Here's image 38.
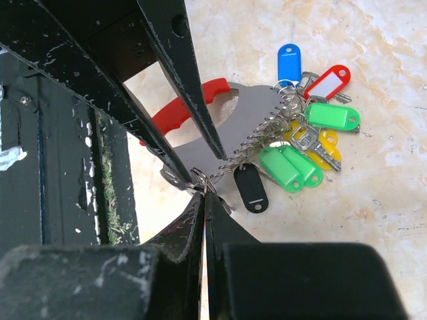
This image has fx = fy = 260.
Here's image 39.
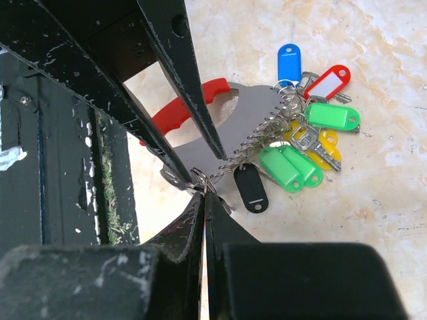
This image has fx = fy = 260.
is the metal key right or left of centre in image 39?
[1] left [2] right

2

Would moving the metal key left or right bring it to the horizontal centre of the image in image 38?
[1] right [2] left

2

